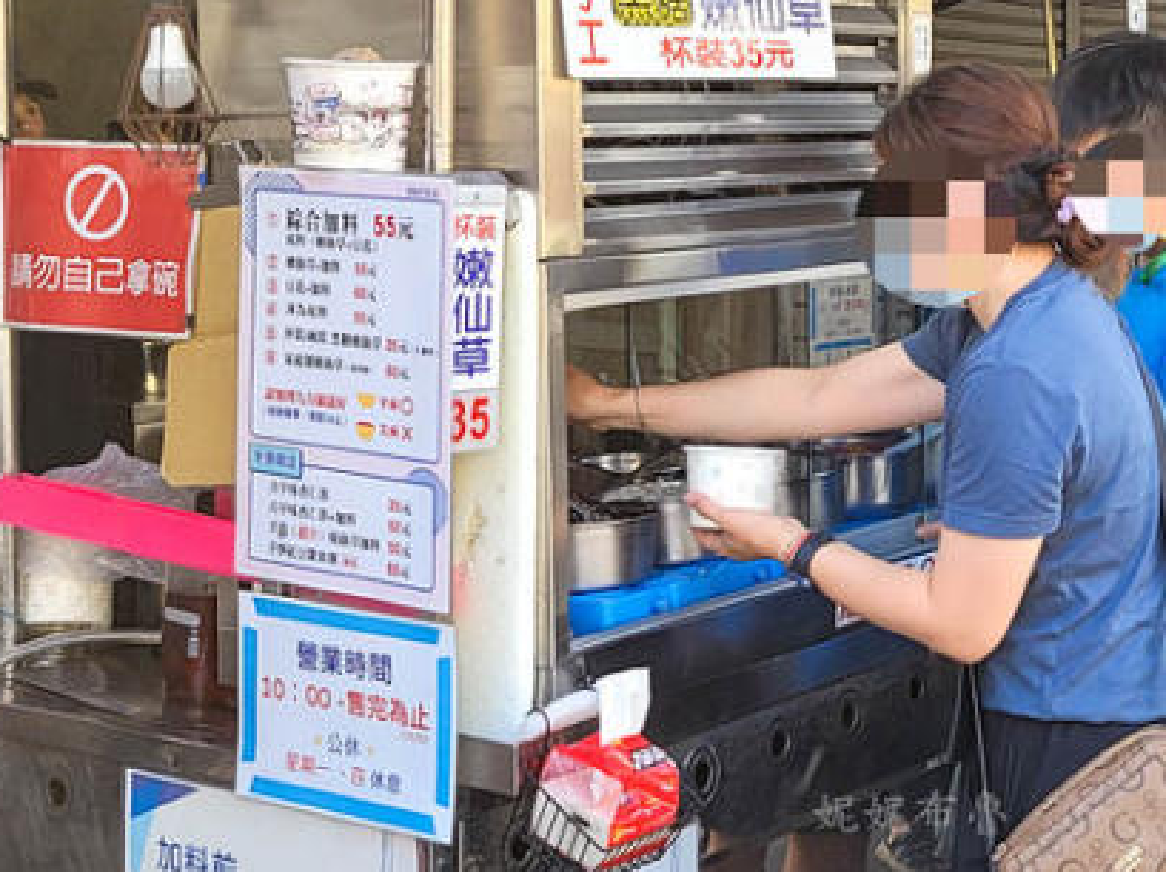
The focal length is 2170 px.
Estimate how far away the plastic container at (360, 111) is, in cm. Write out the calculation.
Endpoints: (288, 111), (418, 111)
True size ≈ 17.7 cm
Size in pixels = 418 - 288 = 130 px
Depth = focal length · true size / size in pixels = 2170 · 17.7 / 130 = 295.5 cm
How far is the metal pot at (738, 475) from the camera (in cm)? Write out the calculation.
Endpoints: (685, 477), (789, 481)
True size ≈ 15.9 cm
Size in pixels = √((789 - 685)² + (481 - 477)²) = 104 px
Depth = focal length · true size / size in pixels = 2170 · 15.9 / 104 = 331.8 cm
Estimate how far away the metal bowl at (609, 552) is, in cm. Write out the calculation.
Endpoints: (568, 549), (660, 549)
True size ≈ 13.8 cm
Size in pixels = 660 - 568 = 92 px
Depth = focal length · true size / size in pixels = 2170 · 13.8 / 92 = 325.5 cm
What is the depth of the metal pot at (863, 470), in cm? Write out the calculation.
Endpoints: (795, 481), (928, 467)
True size ≈ 24.3 cm
Size in pixels = √((928 - 795)² + (481 - 467)²) = 134 px
Depth = focal length · true size / size in pixels = 2170 · 24.3 / 134 = 393.5 cm
